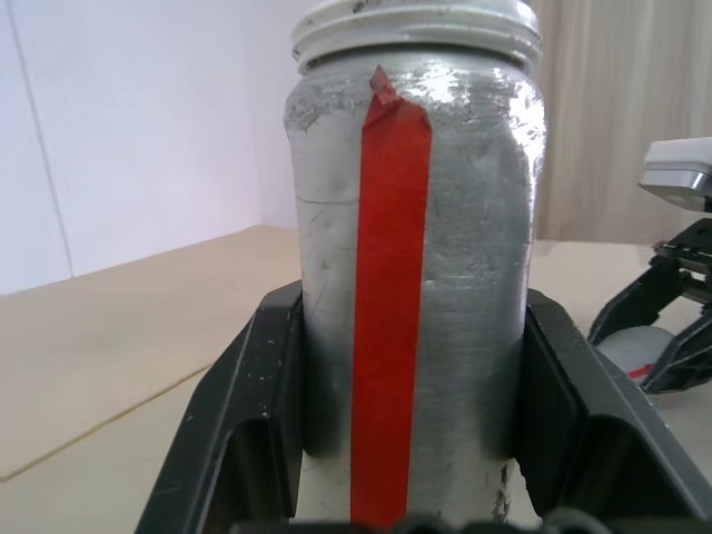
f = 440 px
<question>Now find how far the spot at [570, 170] is from the spot at [364, 493]. Report lengths in m. Roughly is fine. Reply in plain English.</question>
<answer>Roughly 0.90 m in a straight line.</answer>
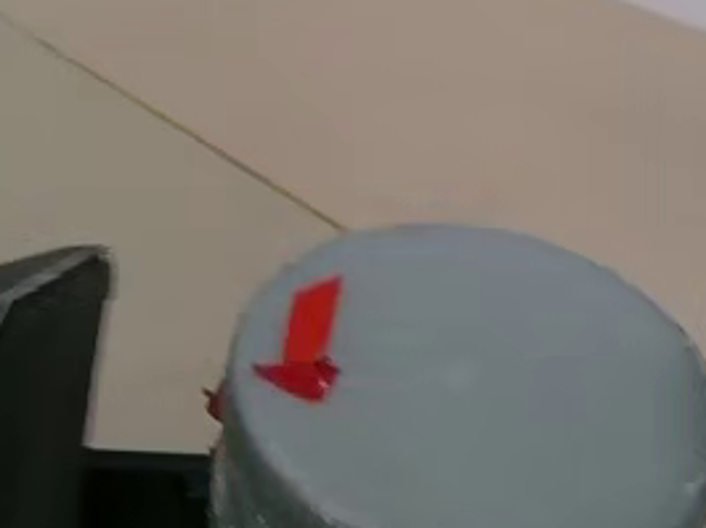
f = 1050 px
<question>Now find how far the spot at [261, 210] is from the spot at [253, 433]. Report lengths in m. Roughly is fine. Reply in plain English.</question>
<answer>Roughly 0.34 m in a straight line.</answer>
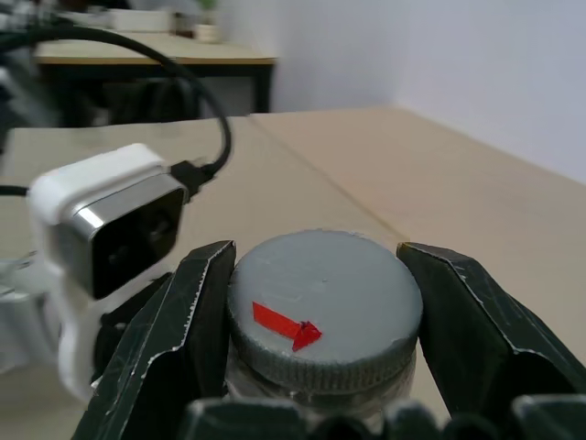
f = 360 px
<question>Now find how far the spot at [374, 346] is from the spot at [366, 396]. Report lengths in m. Roughly is fine. Reply in plain English.</question>
<answer>Roughly 0.01 m in a straight line.</answer>
